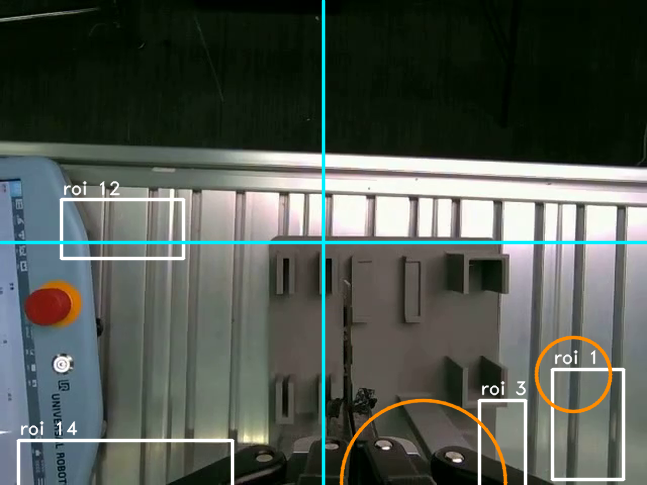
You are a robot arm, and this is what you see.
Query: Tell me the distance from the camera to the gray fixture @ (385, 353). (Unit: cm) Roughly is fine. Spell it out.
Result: thirty-six centimetres
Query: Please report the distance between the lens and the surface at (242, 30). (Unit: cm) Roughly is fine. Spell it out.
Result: one hundred sixteen centimetres
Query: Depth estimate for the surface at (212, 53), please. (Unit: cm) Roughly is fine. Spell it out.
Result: one hundred sixteen centimetres
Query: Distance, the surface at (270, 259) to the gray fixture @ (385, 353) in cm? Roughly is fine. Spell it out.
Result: thirteen centimetres
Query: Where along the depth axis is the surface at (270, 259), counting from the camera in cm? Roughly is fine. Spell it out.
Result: thirty-six centimetres
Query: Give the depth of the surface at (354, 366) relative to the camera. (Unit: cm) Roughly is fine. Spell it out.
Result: thirty-six centimetres
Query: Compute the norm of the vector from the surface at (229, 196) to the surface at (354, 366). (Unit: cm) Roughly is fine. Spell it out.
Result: nineteen centimetres
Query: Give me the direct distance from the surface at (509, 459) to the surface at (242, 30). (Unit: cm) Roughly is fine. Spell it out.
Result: one hundred twenty-two centimetres
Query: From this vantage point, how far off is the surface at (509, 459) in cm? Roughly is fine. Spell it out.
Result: thirty-seven centimetres
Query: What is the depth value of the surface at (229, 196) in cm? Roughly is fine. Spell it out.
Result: thirty-six centimetres
